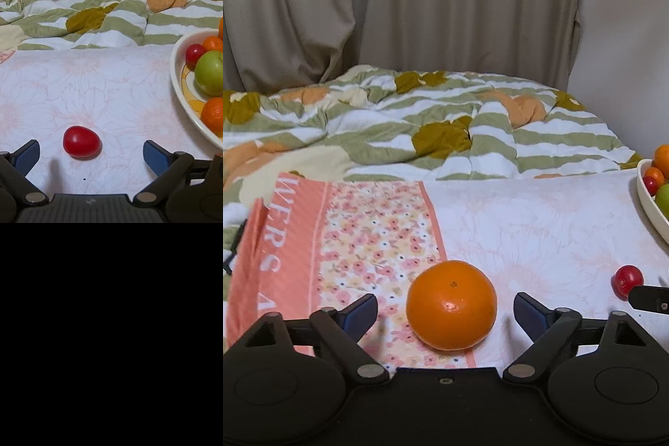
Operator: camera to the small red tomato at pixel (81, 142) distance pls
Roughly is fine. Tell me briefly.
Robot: The depth of the small red tomato at pixel (81, 142) is 7 inches.
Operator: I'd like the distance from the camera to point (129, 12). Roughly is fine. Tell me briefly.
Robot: The camera sees point (129, 12) at a depth of 22 inches.
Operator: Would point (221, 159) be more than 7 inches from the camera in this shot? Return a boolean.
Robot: false
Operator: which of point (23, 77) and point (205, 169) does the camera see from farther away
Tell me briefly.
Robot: Ranking point (23, 77) and point (205, 169) by depth, the farther comes out as point (23, 77).
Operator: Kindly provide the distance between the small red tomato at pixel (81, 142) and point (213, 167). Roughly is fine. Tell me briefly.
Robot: distance from the small red tomato at pixel (81, 142) to point (213, 167) is roughly 5 inches
